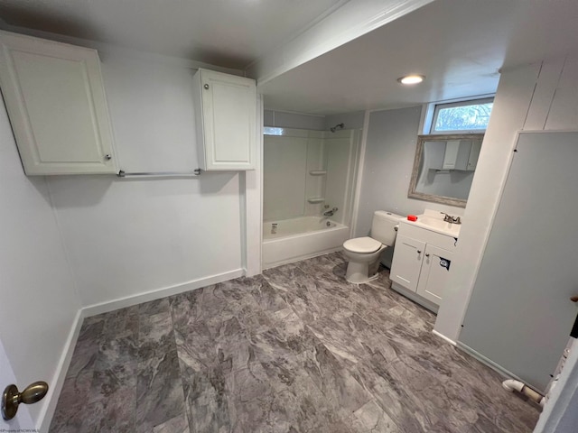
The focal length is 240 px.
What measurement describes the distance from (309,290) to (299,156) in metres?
2.08

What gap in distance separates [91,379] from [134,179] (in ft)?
4.90

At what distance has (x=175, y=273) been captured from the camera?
2500 mm

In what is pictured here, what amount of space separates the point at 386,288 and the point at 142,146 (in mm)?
2846

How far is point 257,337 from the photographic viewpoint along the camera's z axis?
1994 mm

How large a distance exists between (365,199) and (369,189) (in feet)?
0.52

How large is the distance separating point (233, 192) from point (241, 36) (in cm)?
139

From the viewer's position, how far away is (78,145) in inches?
63.6

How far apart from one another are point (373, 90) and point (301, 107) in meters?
1.22

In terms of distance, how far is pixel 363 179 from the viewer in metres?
3.37

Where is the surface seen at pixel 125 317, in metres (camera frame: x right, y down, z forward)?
(-1.48, 0.91, 2.18)

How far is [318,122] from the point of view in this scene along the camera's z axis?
3809 millimetres

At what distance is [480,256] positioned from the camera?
1.76 meters

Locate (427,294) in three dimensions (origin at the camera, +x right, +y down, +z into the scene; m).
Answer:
(1.34, 0.76, 2.33)

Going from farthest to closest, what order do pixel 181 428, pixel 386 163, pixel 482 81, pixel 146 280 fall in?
pixel 386 163, pixel 146 280, pixel 482 81, pixel 181 428

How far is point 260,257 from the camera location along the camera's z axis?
2.93 metres

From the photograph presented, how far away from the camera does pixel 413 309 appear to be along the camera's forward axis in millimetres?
2391

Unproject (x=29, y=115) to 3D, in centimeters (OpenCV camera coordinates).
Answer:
(-158, -62, 146)

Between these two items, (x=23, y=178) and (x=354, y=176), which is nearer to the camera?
(x=23, y=178)

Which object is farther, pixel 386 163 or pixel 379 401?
pixel 386 163

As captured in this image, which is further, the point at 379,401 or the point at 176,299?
the point at 176,299

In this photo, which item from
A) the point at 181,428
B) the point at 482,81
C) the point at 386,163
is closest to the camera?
the point at 181,428

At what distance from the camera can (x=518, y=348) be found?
1.64 meters
